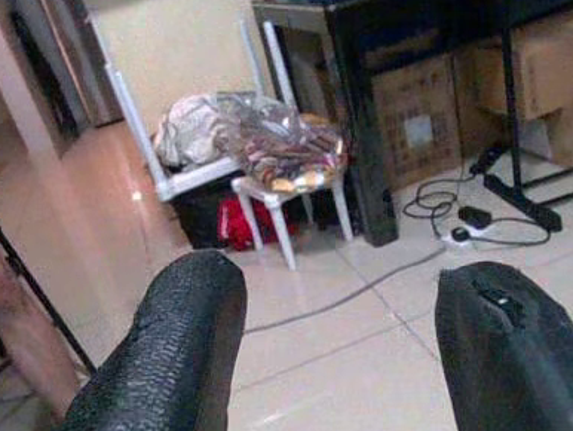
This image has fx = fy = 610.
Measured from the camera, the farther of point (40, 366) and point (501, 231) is point (501, 231).
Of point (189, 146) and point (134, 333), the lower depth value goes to point (134, 333).
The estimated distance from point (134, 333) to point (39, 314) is 4.2 feet.
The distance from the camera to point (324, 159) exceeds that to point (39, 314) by 1.3 feet.
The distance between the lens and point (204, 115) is 6.3 feet.
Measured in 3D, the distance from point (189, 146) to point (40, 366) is 3.0 feet.
